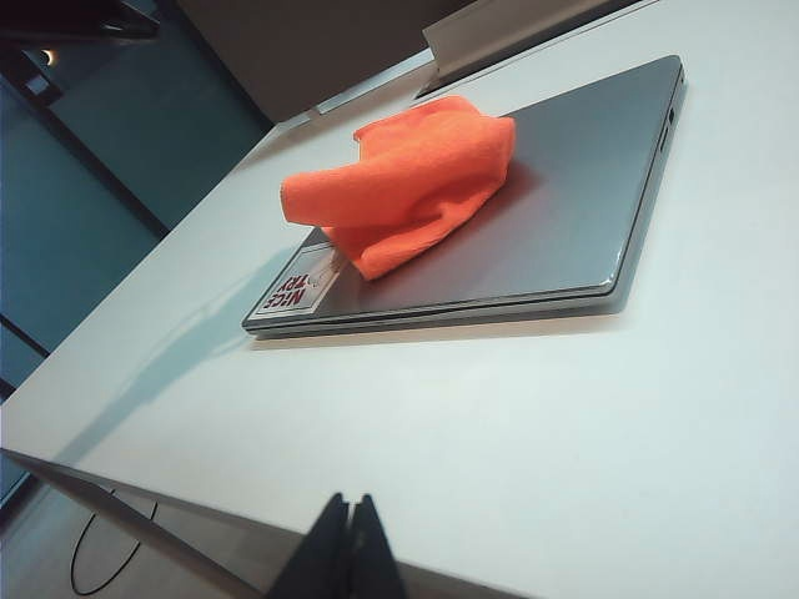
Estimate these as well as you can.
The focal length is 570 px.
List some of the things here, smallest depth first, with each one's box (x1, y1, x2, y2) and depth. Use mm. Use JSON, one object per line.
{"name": "gray laptop", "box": [242, 56, 684, 337], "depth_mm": 316}
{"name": "orange cloth", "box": [281, 96, 514, 280], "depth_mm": 370}

